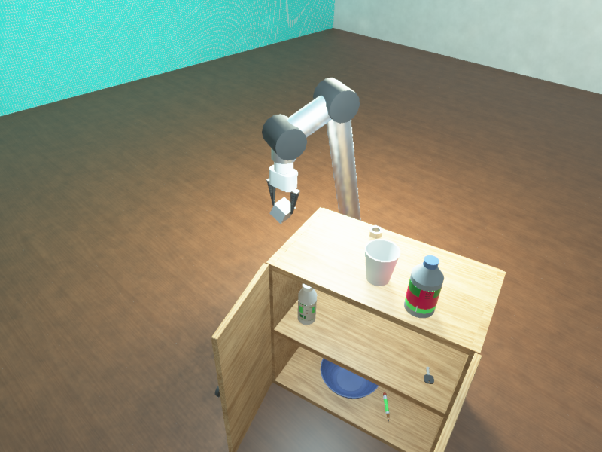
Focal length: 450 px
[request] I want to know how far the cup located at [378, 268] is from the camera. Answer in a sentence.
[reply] I'd estimate 0.98 m.
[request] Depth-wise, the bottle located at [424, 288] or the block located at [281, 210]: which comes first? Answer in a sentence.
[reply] The bottle is closest.
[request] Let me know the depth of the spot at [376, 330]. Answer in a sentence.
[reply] Its depth is about 1.22 m.
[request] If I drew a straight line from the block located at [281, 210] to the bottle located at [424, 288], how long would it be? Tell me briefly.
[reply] About 0.66 m apart.
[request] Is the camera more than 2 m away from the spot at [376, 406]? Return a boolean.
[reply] False
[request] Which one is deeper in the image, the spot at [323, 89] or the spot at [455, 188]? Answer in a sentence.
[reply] The spot at [455, 188] is further.
